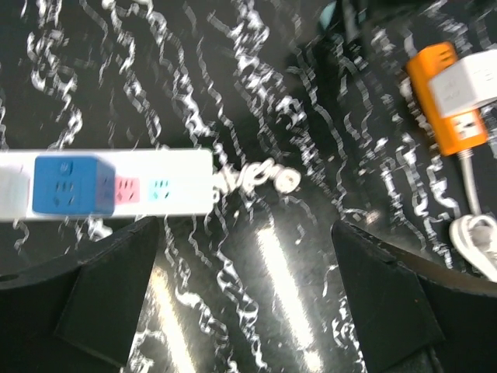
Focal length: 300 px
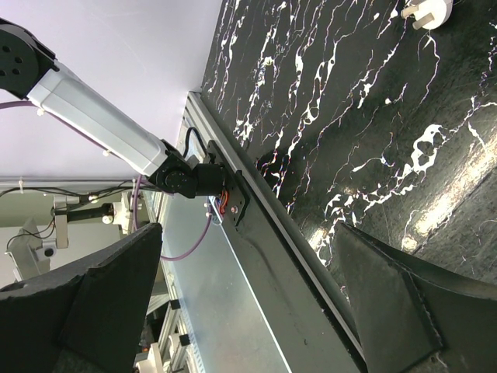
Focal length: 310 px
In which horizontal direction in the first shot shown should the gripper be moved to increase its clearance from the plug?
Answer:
Right.
